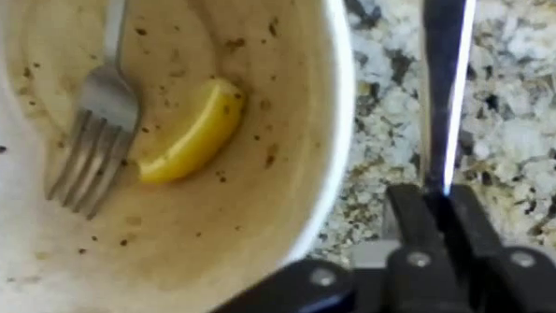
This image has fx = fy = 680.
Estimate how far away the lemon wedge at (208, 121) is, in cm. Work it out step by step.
Physical size: about 5.3 cm
Endpoints: (155, 183), (238, 87)
Size in pixels = sqrt((238 - 155)^2 + (183 - 87)^2) = 127 px
Depth = focal length * physical size / size in pixels = 680 * 5.3 / 127 = 28.4 cm
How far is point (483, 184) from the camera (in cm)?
28.3
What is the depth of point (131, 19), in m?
0.273
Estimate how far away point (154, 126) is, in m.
0.286
